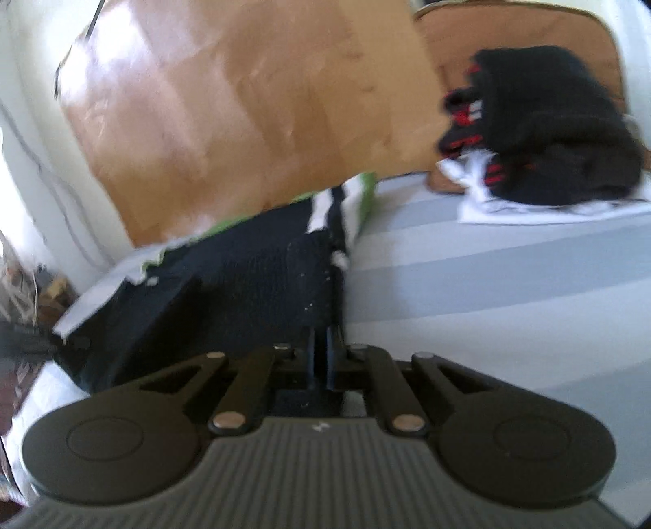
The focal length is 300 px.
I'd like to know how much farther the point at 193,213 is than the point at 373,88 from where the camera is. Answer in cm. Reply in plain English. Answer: Looks like 22.4 cm.
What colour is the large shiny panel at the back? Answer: Brown
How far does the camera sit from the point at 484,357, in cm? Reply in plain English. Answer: The point at 484,357 sits about 13.6 cm away.
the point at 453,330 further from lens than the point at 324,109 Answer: No
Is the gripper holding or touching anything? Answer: The gripper's jaws appear to be gripping the edge of a dark cloth.
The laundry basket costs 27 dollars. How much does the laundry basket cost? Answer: 27 dollars
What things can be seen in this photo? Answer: Dark folded clothes, a dark cloth, a striped sheet, a large brown panel, cables and a gripper
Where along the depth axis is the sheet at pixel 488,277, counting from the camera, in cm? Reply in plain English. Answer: 18.1 cm or so.
